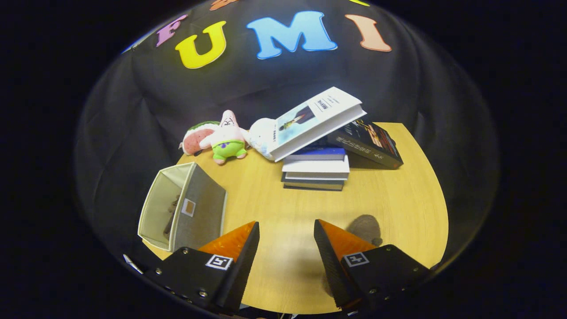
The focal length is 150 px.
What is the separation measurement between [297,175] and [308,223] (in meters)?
0.141

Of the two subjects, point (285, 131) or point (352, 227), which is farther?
point (285, 131)

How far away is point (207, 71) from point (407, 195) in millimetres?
984

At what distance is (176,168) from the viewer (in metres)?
0.325

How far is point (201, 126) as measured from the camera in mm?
574

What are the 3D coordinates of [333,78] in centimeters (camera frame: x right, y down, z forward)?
(20.3, -43.7, 50.8)

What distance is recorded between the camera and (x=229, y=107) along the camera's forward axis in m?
0.649

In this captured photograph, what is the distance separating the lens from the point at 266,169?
481mm

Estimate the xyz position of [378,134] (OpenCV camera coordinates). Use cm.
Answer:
(28.2, -10.8, 37.7)

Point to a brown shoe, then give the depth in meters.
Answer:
[366, 228], 0.226 meters

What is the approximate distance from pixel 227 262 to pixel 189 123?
94.9 centimetres

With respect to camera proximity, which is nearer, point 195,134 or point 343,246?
point 343,246

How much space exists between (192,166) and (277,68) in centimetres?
55.3

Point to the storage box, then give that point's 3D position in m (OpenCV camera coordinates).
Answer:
(201,208), at (-0.207, 0.119, 0.292)

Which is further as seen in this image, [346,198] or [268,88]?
[268,88]

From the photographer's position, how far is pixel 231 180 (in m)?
0.475

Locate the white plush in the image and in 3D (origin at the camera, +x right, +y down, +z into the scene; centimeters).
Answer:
(261, 135), at (-8.4, -11.0, 45.2)

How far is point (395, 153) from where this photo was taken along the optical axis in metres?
0.350

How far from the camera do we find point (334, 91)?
1.092ft

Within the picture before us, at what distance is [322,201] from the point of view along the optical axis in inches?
14.11
